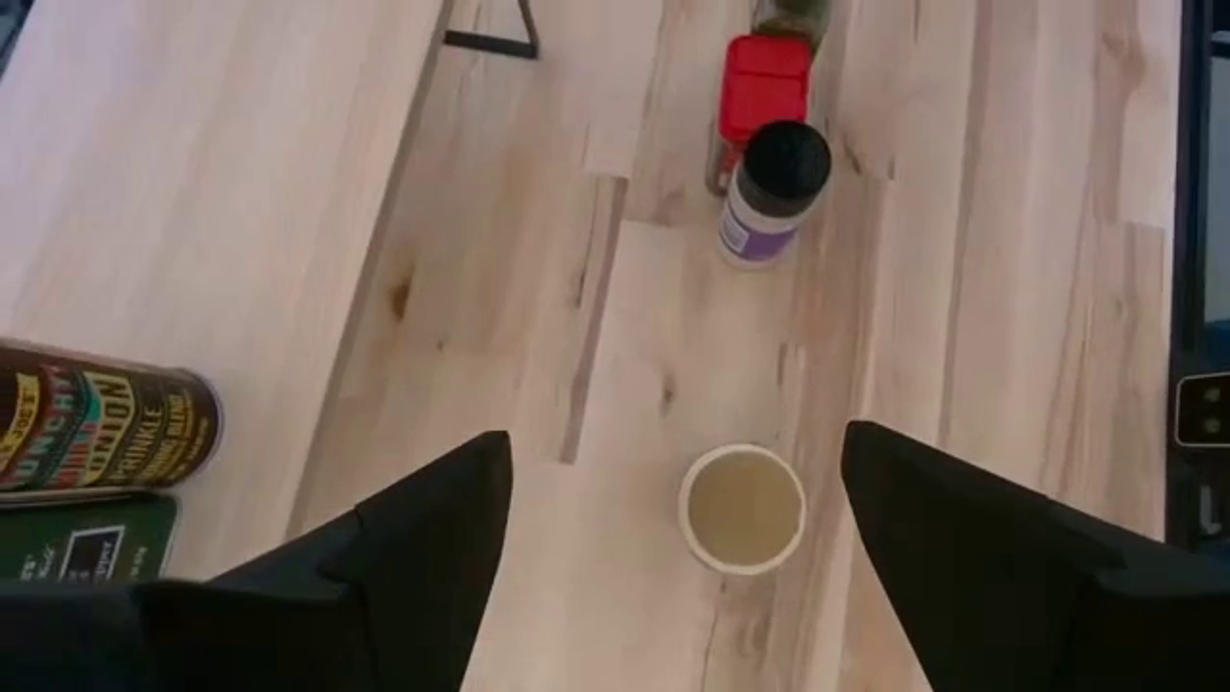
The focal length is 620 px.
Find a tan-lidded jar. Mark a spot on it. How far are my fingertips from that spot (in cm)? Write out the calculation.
Where the fingertips would meet: at (677, 460), depth ≈ 11.0 cm
Tan-lidded jar: at (744, 508), depth ≈ 28.1 cm
Ahead = object depth − fingertip depth = 28.1 − 11.0 = 17.1 cm
Right of the fingertips ≈ 4.6 cm
Down from the fingertips ≈ 5.2 cm
Distance = √(ahead² + right² + down²) = √(17.1² + 4.6² + 5.2²) = 18.5 cm
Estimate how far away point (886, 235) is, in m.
0.42
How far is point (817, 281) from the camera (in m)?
0.41
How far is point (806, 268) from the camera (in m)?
0.41
